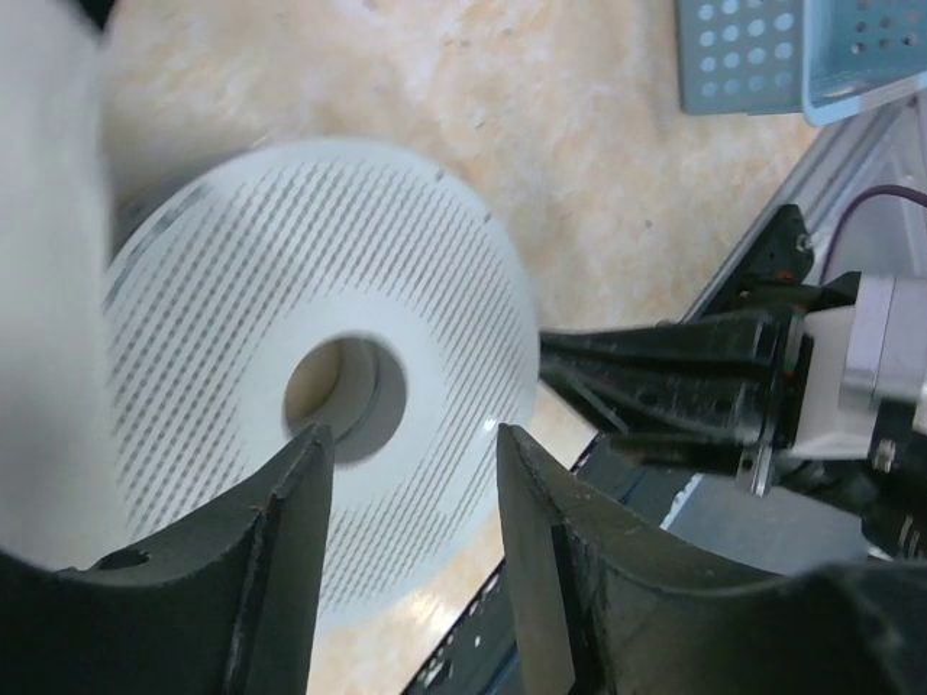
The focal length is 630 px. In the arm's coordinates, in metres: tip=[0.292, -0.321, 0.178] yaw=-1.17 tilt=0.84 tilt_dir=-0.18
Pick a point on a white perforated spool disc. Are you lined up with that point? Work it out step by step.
White perforated spool disc: pixel (325, 242)
Spot straight below the gripper: (281, 357)
Error right in the image ≈ 0.018 m
Error up in the image ≈ 0.041 m
Image right, in the arm's axes = (cos(yaw), sin(yaw)) = (cos(-1.17), sin(-1.17)) = (0.390, -0.921)
Image up, in the arm's axes = (-sin(yaw), cos(yaw)) = (0.921, 0.390)
Move = error right × image right + error up × image up = 0.018 × (0.390, -0.921) + 0.041 × (0.921, 0.390) = (0.045, -0.001) m
Target = tip + move = (0.292, -0.321) + (0.045, -0.001) = (0.337, -0.322) m
Distance to move = √(0.045² + (-0.001)²) = 0.045 m
Lined up (within 0.02 m)? 0.045 ≥ 0.02, so no
